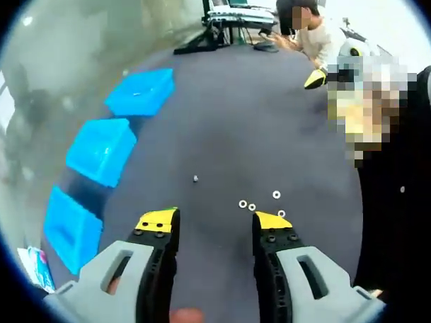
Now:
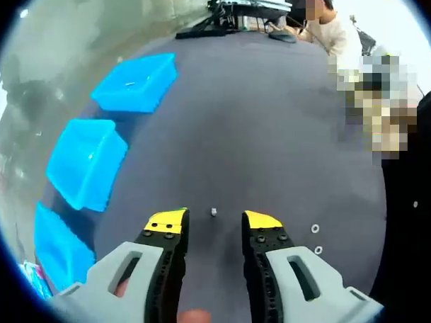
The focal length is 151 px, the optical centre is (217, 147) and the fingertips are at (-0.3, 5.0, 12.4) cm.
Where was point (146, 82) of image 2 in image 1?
[150, 93]
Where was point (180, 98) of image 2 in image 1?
[177, 105]
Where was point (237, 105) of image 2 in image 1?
[227, 111]
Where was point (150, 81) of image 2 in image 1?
[153, 91]
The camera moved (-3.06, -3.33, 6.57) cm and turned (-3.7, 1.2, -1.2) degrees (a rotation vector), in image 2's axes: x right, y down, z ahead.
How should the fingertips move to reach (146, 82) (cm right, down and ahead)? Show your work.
In image 1: (150, 93)
Lens distortion: too large to triangulate
Depth ≈ 19.5 cm
Right of the camera ≈ -10.9 cm
Down from the camera ≈ -9.9 cm
Offset = (right, down, depth) − fingertips = (-10.9, -9.9, 19.5) − (-0.3, 5.0, 12.4) = (-10.6, -14.9, 7.1) cm
Between the fingers? no
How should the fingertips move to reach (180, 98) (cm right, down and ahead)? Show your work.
In image 1: (177, 105)
Lens distortion: small
Without the rotation = (177, 105) rotated by (3.7, -1.2, 1.2) degrees = (174, 93)
Disparity in x = 174 − 180 = -6 px, too small to triangulate
Depth ≈ 23.7 cm
Right of the camera ≈ -6.2 cm
Down from the camera ≈ -8.2 cm
Offset = (right, down, depth) − fingertips = (-6.2, -8.2, 23.7) − (-0.3, 5.0, 12.4) = (-5.9, -13.2, 11.3) cm
Between the fingers? no
